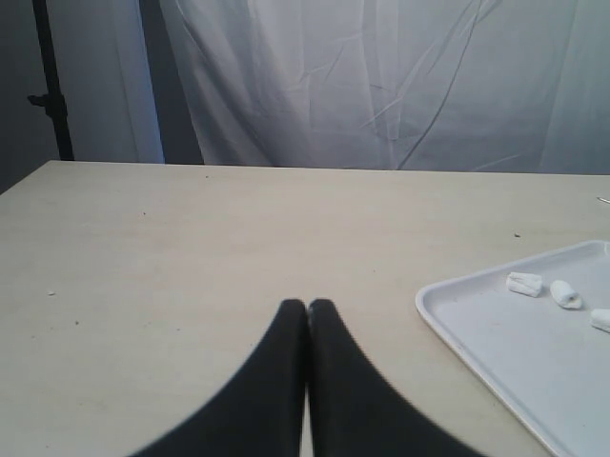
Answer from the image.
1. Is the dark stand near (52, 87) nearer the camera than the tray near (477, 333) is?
No
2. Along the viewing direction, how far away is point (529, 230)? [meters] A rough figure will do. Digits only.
0.54
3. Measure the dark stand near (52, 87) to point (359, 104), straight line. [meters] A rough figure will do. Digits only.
0.47
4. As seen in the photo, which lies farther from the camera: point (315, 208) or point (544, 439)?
point (315, 208)
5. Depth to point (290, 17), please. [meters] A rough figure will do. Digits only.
0.72
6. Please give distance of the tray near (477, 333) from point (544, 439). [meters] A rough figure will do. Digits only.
0.10
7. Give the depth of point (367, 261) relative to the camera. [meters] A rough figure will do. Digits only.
0.48
